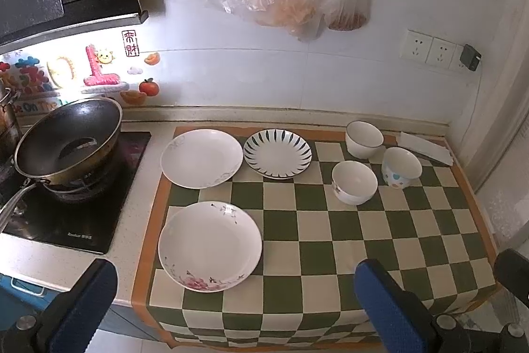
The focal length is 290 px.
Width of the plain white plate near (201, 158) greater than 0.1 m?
yes

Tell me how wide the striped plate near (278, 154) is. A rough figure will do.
0.17 m

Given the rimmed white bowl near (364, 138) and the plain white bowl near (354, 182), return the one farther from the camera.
the rimmed white bowl

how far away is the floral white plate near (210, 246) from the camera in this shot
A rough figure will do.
0.56 m

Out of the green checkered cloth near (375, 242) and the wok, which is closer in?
the green checkered cloth

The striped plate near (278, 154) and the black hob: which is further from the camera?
the striped plate

